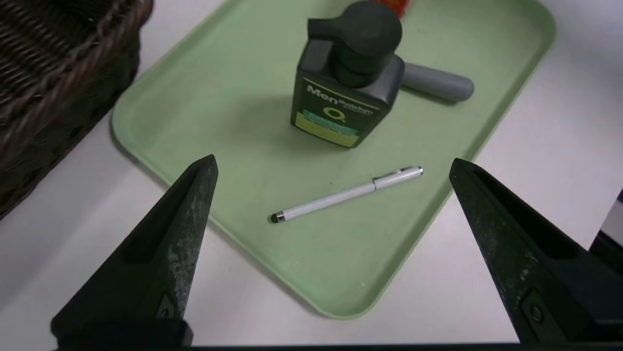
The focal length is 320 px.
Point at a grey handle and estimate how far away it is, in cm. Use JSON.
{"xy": [446, 86], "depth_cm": 28.4}
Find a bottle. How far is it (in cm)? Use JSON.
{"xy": [351, 67], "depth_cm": 16.3}
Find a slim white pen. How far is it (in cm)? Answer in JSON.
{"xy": [412, 172], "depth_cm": 27.8}
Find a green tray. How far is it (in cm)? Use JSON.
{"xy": [206, 105], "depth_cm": 27.6}
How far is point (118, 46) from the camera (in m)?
0.178
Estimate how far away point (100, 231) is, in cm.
24.9
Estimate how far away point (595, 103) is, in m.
0.320
